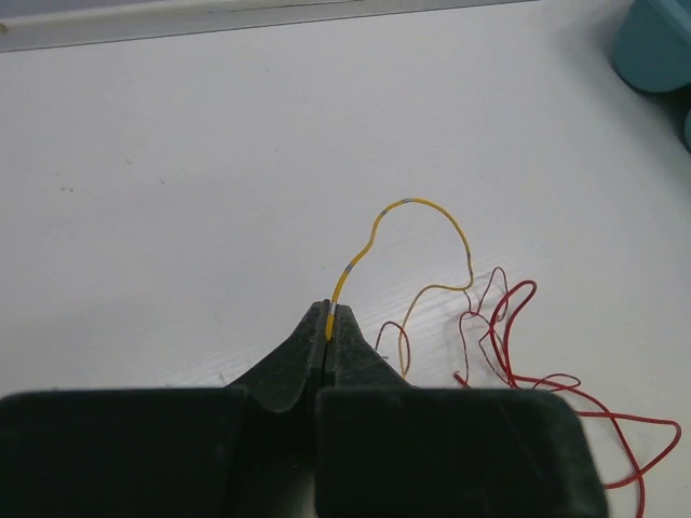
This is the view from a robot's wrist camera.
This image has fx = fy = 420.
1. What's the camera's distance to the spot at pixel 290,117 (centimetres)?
~37.2 cm
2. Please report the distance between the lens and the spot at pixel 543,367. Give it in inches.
~13.8 in
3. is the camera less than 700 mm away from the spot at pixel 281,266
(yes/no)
yes
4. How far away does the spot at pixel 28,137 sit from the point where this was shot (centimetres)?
~31.1 cm
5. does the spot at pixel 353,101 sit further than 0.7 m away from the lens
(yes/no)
no
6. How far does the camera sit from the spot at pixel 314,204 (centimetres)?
~35.0 cm
